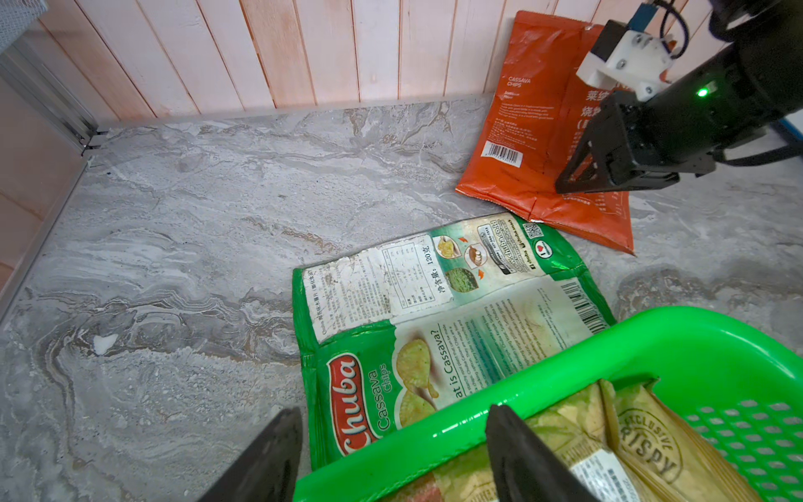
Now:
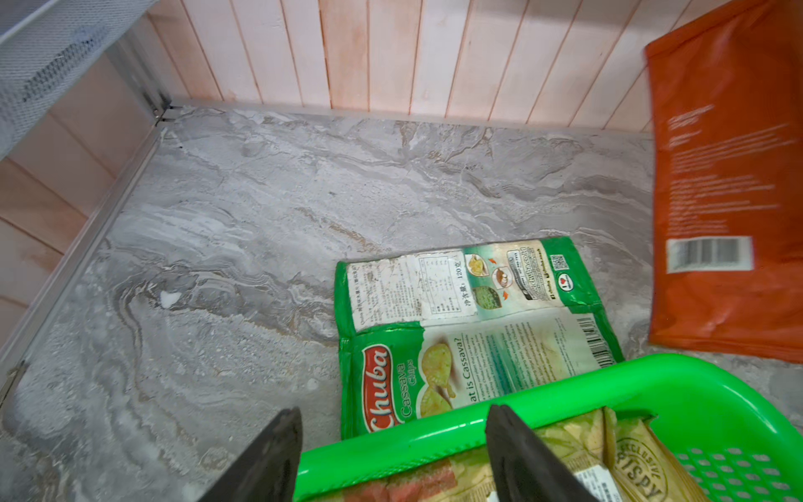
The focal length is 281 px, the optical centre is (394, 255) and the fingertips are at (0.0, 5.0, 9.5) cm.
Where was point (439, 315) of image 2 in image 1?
[411, 308]
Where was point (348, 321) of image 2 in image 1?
[309, 334]
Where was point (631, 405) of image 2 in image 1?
[629, 370]
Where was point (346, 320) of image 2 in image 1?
[306, 332]
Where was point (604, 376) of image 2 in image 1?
[597, 344]
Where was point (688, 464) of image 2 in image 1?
[700, 425]
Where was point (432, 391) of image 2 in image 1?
[412, 394]
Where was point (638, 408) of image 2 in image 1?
[637, 373]
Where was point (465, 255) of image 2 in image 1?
[433, 238]
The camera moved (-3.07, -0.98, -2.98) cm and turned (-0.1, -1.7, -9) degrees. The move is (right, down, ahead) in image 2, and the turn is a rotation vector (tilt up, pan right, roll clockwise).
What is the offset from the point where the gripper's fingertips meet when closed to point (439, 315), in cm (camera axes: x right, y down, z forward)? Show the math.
In image 1: (411, 308)
Lens distortion: small
Without the rotation = (411, 308) rotated by (0.1, 1.7, 9) degrees = (411, 310)
Disparity in x = 411 − 439 = -28 px
Pixels from centre = 411 − 394 = 17 px
Depth = (focal length × move right − pixels from centre × move ahead) ÷ disparity = (281 × (-3.07) − 17 × (-2.98)) ÷ (-28) = (-862.67 − (-50.66)) ÷ (-28) = -812.01 ÷ (-28) = 29.0 cm
Right of the camera ≈ 4.6 cm
Down from the camera ≈ 5.7 cm
From the fingertips = (right, down, depth) − fingertips = (4.6, 5.7, 29.0) − (0.0, 5.0, 9.5) = (4.6, 0.7, 19.5) cm
Would closing now pinch that exact spot? no
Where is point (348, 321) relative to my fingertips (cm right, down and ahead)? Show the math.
In image 1: (309, 334)
Lens distortion: small
Without the rotation = (309, 334) rotated by (0.1, 1.7, 9) degrees = (307, 319)
Disparity in x = 307 − 348 = -41 px
Pixels from centre = 307 − 394 = -87 px
Depth = (focal length × move right − pixels from centre × move ahead) ÷ disparity = (281 × (-3.07) − (-87) × (-2.98)) ÷ (-41) = (-862.67 − 259.26) ÷ (-41) = -1121.93 ÷ (-41) = 27.4 cm
Right of the camera ≈ -4.5 cm
Down from the camera ≈ 6.0 cm
From the fingertips = (right, down, depth) − fingertips = (-4.5, 6.0, 27.4) − (0.0, 5.0, 9.5) = (-4.5, 1.0, 17.9) cm
Would closing now pinch that exact spot? no
